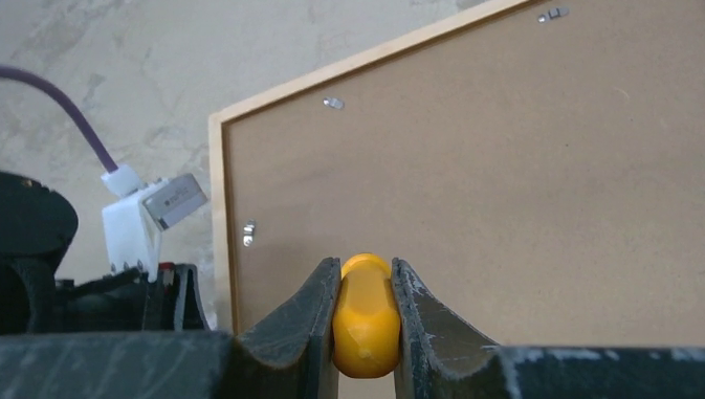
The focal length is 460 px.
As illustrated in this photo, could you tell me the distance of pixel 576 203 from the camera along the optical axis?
0.30m

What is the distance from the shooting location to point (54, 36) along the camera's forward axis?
0.65 meters

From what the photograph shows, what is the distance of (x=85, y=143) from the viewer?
0.54 metres

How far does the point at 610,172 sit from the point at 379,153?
17.1cm

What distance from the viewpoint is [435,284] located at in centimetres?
32.5

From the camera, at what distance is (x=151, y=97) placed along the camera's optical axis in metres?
0.52

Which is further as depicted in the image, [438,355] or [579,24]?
[579,24]

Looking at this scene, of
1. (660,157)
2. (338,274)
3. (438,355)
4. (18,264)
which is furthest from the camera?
(660,157)

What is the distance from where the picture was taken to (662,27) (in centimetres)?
31.7

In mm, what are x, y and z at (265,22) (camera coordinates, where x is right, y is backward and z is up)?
(-93, -490, 191)

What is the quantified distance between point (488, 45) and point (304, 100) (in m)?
0.17

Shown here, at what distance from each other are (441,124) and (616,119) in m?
0.13

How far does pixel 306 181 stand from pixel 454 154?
0.422 feet

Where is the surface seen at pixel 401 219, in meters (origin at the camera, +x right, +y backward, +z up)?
(0.038, -0.349, -0.015)

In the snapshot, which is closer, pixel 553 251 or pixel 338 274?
pixel 338 274

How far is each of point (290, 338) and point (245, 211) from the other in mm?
346

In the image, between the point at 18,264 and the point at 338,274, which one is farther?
the point at 18,264

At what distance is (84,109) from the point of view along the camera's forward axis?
567mm

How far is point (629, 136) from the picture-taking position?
0.30 m

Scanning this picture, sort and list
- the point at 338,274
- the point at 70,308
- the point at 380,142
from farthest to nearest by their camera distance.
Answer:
the point at 380,142
the point at 70,308
the point at 338,274

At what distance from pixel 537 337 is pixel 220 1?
0.49 metres

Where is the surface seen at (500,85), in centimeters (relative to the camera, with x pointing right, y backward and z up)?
(11.7, -35.1, 9.0)

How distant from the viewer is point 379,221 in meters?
0.36
